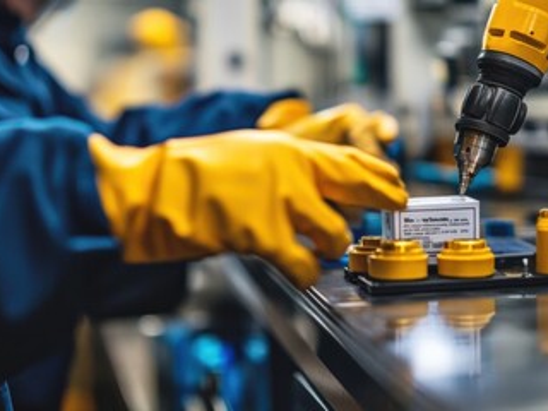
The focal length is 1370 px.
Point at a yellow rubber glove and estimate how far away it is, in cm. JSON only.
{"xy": [238, 196], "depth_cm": 91.9}
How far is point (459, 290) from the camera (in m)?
1.03
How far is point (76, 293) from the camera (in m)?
0.91
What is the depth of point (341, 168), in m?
0.97
